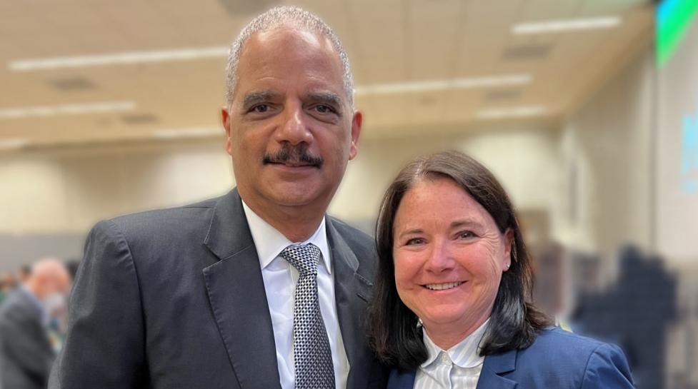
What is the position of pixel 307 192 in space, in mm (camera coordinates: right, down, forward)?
(-85, -4, 1508)

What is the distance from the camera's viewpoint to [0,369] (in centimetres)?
466

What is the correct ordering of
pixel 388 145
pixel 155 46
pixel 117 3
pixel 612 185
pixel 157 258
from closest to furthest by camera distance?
pixel 157 258 → pixel 117 3 → pixel 155 46 → pixel 612 185 → pixel 388 145

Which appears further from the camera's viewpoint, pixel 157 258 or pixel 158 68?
pixel 158 68

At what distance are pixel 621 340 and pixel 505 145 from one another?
5185mm

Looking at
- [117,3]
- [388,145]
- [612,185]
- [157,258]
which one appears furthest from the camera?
[388,145]

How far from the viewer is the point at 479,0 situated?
635cm

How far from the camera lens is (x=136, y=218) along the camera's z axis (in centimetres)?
148

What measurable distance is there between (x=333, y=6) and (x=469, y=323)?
527 cm

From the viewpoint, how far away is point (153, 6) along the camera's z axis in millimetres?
6207

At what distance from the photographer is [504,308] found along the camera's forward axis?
1447 mm

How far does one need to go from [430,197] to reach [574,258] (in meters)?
9.67

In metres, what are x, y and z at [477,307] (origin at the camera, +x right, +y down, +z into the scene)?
(0.25, 0.22, 1.40)

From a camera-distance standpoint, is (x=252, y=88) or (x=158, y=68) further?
(x=158, y=68)

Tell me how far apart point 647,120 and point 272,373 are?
7.29m

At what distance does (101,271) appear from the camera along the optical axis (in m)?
1.38

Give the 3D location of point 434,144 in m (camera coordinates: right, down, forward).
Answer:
(1.37, -0.80, 11.67)

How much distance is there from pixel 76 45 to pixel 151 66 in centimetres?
101

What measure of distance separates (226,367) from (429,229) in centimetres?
47

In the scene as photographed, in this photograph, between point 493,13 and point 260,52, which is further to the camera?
point 493,13

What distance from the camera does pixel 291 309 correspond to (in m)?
1.53

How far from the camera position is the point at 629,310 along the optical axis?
7105 mm

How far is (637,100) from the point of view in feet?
27.0
